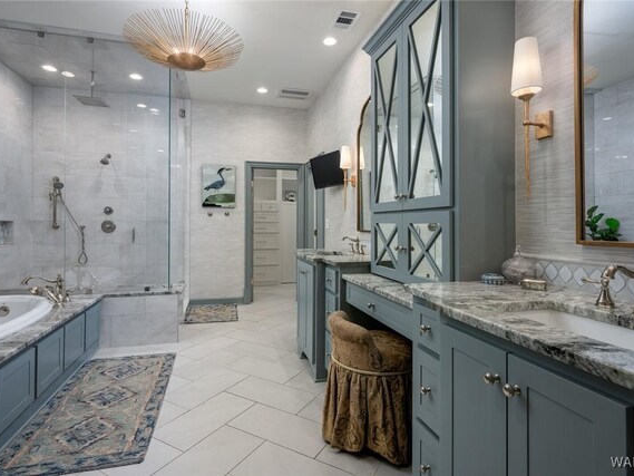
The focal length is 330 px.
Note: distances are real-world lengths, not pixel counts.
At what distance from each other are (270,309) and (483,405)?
433 centimetres

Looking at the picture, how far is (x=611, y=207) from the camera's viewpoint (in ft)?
4.25

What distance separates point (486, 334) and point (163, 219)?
4.08 m

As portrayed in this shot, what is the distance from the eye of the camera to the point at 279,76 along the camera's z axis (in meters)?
4.41

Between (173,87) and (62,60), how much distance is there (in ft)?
3.98

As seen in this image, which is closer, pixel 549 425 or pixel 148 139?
pixel 549 425

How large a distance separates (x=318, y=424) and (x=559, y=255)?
166cm

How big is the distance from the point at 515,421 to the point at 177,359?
9.76 feet

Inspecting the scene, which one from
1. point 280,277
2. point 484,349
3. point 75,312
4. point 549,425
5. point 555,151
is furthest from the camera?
point 280,277

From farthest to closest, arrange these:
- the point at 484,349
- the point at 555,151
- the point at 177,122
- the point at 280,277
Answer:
the point at 280,277
the point at 177,122
the point at 555,151
the point at 484,349

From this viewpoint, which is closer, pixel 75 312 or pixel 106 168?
pixel 75 312

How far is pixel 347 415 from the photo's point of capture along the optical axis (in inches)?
73.2

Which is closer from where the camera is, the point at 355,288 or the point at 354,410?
the point at 354,410

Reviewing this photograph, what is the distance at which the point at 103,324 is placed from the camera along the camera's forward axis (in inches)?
133

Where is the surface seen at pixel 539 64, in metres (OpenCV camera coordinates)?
(0.98, -0.76, 1.50)

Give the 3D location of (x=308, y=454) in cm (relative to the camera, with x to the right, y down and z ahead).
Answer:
(-5, 119, 184)

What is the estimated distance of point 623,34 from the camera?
127 cm

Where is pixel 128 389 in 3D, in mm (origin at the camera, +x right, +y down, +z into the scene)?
(-1456, 1170, 2527)

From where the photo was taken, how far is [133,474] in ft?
5.45

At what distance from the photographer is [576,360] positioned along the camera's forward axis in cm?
73

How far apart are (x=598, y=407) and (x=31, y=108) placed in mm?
5841

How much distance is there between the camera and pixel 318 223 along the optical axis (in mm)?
5015

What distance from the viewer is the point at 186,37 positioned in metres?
2.66
